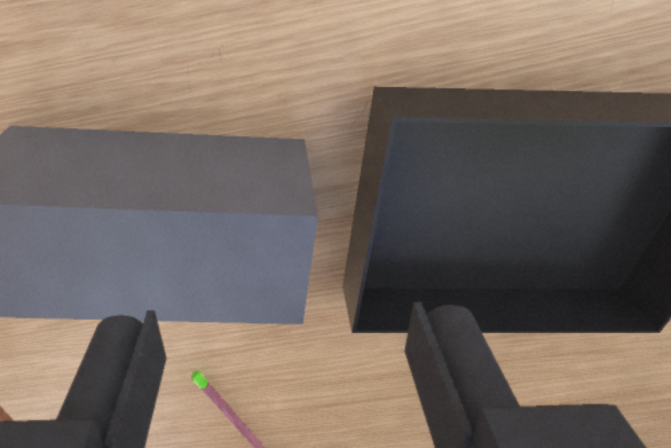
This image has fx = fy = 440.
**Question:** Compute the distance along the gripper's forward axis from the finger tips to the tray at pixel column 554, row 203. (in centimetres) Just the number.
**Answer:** 13.0

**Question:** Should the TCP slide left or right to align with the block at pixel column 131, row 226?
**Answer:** left

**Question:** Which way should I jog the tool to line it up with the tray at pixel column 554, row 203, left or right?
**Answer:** right

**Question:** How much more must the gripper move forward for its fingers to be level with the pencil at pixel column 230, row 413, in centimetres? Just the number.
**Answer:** 13.1

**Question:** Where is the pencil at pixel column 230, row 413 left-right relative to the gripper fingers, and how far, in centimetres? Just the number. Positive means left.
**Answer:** 3.8

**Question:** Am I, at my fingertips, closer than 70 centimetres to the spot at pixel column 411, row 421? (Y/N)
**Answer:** Y

